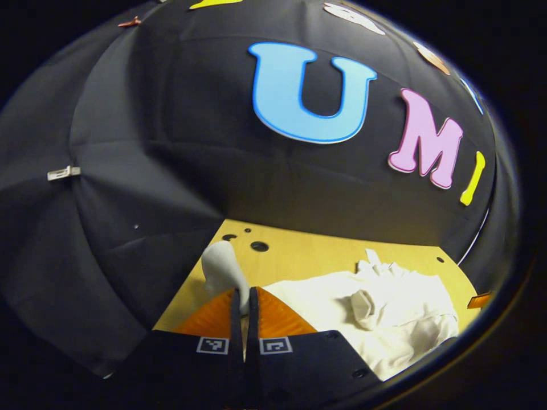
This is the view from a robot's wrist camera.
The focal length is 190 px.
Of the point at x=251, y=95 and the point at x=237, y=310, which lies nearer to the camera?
point at x=237, y=310
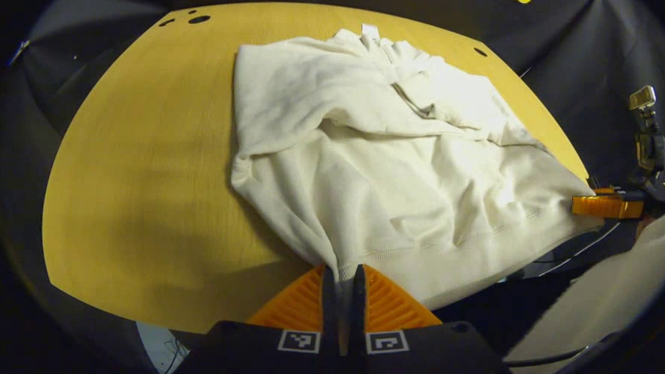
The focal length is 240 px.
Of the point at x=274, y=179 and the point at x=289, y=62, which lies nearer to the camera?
point at x=274, y=179
